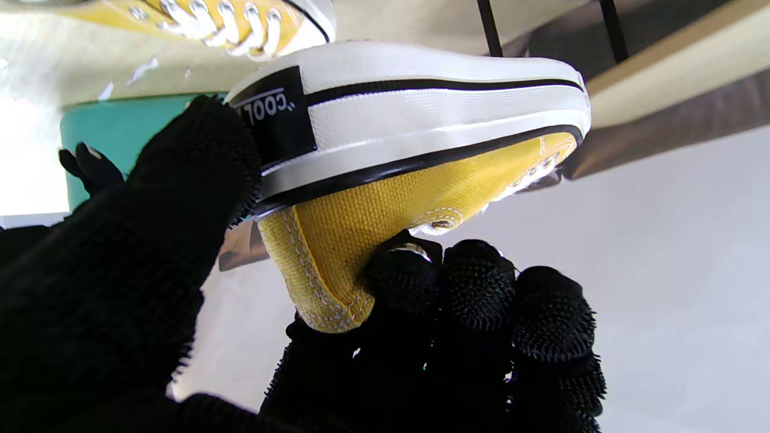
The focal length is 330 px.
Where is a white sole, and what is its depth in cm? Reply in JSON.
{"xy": [421, 102], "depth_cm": 9.3}
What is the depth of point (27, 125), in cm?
40.6
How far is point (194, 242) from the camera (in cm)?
6.2
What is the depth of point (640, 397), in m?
0.404
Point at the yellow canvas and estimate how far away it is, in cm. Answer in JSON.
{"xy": [373, 222], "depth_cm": 9.4}
